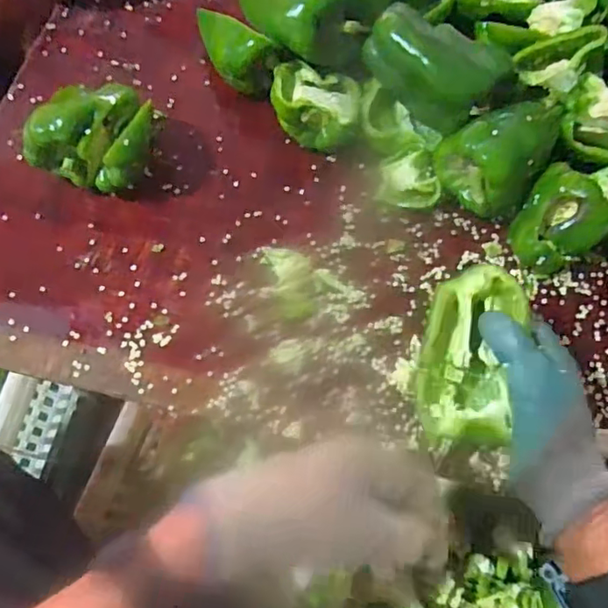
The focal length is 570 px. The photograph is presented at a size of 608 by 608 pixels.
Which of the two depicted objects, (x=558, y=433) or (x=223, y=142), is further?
(x=223, y=142)

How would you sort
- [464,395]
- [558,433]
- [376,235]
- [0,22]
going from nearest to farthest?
[558,433]
[464,395]
[376,235]
[0,22]

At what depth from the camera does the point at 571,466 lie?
0.332 m

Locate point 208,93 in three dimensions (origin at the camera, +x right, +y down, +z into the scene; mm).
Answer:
(-93, -206, 552)

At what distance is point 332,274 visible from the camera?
0.476 m

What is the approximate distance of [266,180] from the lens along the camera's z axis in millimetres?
514

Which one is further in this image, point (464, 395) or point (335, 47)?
point (335, 47)

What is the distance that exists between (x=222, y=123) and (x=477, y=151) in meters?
0.241

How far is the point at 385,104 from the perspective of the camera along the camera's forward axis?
20.62 inches

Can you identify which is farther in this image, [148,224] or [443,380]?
[148,224]

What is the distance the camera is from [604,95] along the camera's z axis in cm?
47.4

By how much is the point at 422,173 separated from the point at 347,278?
0.377 feet

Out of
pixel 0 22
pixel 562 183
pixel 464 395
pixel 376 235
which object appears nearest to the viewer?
pixel 464 395

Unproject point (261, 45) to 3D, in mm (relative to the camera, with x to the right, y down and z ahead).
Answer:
(-38, -230, 503)

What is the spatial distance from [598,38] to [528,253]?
20.0 cm

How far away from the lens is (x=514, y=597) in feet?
1.673

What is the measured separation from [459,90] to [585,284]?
19.4 cm

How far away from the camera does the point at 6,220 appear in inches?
19.52

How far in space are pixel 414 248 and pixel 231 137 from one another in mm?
202

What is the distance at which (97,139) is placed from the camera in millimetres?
459

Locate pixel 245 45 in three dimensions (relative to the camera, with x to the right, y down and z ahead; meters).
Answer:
(-0.052, -0.229, 0.501)

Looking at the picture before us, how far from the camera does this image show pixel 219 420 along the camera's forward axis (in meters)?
0.436

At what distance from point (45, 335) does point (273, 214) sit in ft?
0.704
